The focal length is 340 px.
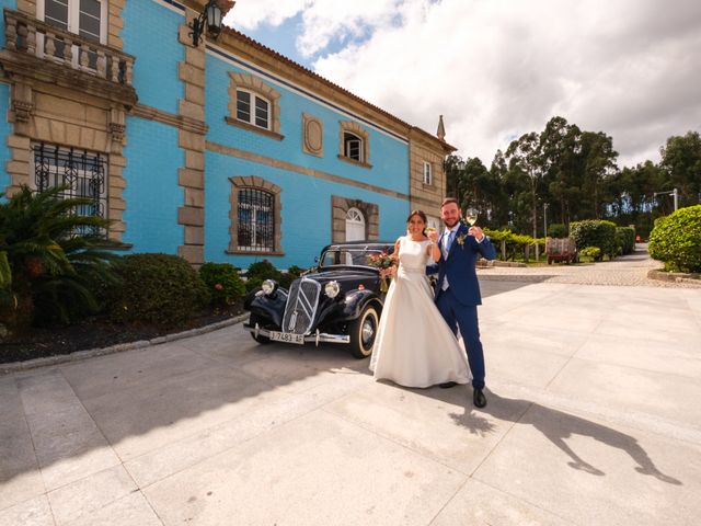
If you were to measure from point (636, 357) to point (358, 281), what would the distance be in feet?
11.9

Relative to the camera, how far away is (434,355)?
343 cm

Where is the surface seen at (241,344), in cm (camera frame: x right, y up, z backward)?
(-162, -121, -506)

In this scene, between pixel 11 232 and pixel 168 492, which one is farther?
pixel 11 232

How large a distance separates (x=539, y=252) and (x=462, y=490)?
110ft

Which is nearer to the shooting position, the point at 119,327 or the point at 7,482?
the point at 7,482

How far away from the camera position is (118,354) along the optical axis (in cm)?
462

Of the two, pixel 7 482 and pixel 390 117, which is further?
pixel 390 117

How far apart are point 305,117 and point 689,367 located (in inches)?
447

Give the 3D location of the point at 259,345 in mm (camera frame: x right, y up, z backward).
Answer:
(-1348, -1219, -5012)

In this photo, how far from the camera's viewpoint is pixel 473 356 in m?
3.09

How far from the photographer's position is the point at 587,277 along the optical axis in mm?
13148

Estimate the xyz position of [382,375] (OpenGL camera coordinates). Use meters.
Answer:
(0.34, -1.17, -3.53)

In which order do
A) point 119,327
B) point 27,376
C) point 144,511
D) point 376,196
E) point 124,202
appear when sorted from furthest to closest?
point 376,196 → point 124,202 → point 119,327 → point 27,376 → point 144,511

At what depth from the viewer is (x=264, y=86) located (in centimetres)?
1053

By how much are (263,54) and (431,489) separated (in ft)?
38.9

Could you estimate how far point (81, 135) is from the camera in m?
6.93

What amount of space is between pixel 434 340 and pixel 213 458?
2.17m

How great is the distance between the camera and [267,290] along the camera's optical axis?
489 cm

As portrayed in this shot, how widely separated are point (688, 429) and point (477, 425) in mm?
1572

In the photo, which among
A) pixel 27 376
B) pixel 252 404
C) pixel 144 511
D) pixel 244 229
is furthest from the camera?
pixel 244 229

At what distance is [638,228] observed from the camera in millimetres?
48750

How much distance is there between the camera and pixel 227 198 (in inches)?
377
